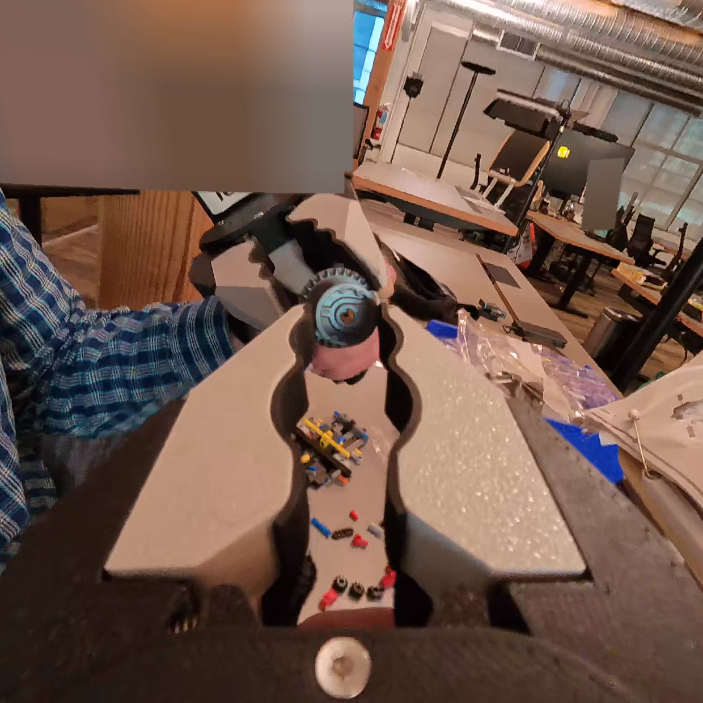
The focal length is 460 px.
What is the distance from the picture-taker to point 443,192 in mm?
2357

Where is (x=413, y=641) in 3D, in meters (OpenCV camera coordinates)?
(0.007, 0.033, 0.052)

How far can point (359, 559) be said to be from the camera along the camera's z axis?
0.429 meters

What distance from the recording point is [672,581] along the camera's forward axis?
0.204 feet

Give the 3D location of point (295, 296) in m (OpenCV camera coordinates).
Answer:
(-0.031, -0.031, 0.249)

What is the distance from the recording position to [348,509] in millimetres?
477

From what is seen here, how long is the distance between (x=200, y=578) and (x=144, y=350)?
1.218 feet

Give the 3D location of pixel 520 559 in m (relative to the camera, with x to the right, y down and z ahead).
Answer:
(0.024, 0.029, 0.065)

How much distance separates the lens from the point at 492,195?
2.519 meters

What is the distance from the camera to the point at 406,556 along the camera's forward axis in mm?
75

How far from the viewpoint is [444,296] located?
3.294 ft

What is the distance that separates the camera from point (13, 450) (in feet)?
1.081

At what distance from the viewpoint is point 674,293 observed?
3.539ft

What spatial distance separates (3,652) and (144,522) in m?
0.020
